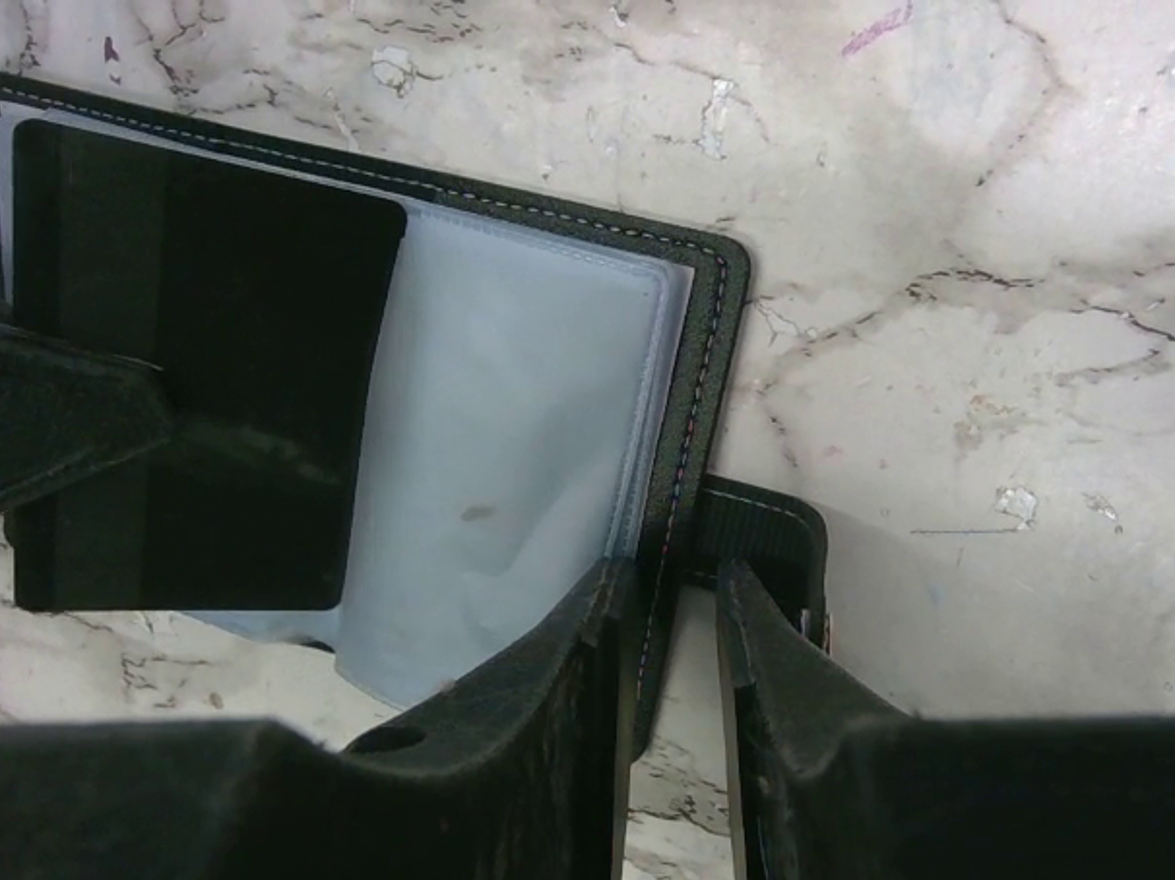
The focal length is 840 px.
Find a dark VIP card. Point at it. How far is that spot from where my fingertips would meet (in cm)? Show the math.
Where the fingertips would meet: pixel (675, 577), depth ≈ 14.9 cm
Dark VIP card: pixel (200, 266), depth ≈ 13.8 cm
Ahead = object depth - fingertip depth = 13.8 - 14.9 = -1.1 cm
Right of the fingertips ≈ -7.8 cm
Down from the fingertips ≈ -5.3 cm
Total distance = √(ahead² + right² + down²) = √((-1.1)² + (-7.8)² + (-5.3)²) = 9.5 cm
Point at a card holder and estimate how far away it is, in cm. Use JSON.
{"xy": [532, 421], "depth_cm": 14.5}
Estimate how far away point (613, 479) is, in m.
0.146
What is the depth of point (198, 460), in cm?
14.8
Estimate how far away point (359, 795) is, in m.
0.041
